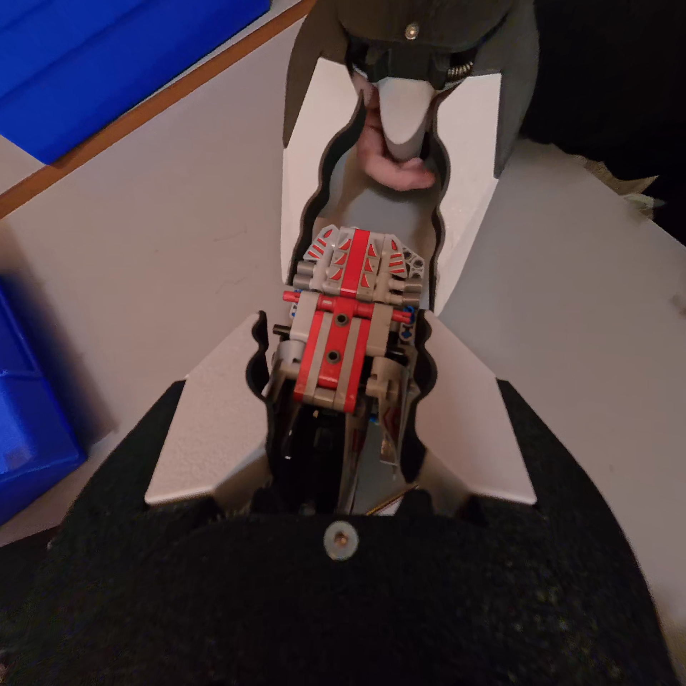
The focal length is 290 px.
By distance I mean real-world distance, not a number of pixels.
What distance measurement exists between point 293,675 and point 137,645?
22mm

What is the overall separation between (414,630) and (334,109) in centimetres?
17.5

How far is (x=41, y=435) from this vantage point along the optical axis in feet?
0.553

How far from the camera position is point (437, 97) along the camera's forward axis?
144 mm

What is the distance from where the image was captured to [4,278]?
0.242 meters

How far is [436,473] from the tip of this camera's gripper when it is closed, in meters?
0.099

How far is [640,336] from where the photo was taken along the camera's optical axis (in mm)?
196

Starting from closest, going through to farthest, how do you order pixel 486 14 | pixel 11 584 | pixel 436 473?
pixel 436 473, pixel 486 14, pixel 11 584

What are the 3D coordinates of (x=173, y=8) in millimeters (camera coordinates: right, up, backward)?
(-142, 279, -241)

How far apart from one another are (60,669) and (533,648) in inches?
2.52

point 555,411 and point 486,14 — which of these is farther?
point 555,411

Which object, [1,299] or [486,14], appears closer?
[486,14]

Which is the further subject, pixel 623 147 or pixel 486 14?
pixel 623 147

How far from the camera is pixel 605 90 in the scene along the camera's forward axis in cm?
19.5

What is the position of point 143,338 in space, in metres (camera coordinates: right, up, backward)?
(-0.153, 0.003, -0.222)

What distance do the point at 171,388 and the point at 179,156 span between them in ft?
0.864

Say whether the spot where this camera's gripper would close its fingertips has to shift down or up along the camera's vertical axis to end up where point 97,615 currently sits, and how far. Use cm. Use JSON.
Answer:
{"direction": "down", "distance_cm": 5.6}

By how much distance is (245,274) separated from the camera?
0.747 feet

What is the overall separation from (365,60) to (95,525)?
19.8cm

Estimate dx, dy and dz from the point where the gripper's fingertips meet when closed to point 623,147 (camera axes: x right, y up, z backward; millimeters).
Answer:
(222, 141, -76)

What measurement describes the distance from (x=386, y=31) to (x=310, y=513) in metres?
0.206

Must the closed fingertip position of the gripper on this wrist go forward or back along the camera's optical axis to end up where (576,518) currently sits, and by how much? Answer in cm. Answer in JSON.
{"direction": "back", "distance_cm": 9.6}

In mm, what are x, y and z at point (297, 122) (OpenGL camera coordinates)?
(-21, 104, -136)

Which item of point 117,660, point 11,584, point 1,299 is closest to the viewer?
point 117,660

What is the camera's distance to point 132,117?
27.0 centimetres

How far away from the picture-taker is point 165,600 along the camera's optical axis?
0.142 ft

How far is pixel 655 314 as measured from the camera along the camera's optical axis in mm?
198
